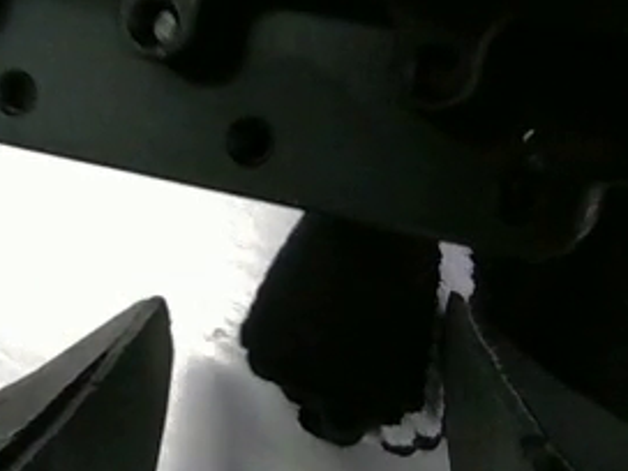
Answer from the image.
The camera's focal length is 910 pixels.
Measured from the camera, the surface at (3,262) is 7 inches away.
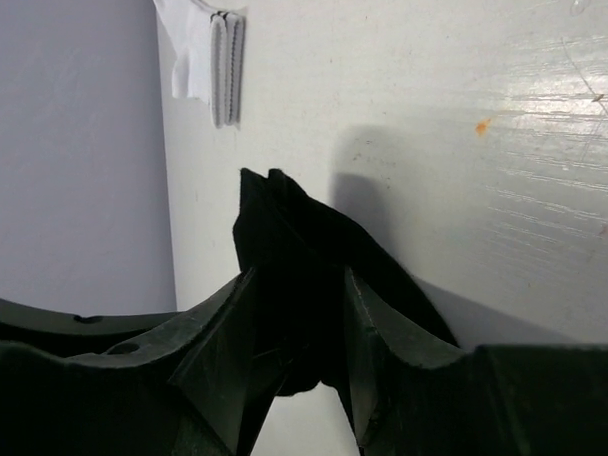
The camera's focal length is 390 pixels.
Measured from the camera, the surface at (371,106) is 6 inches away.
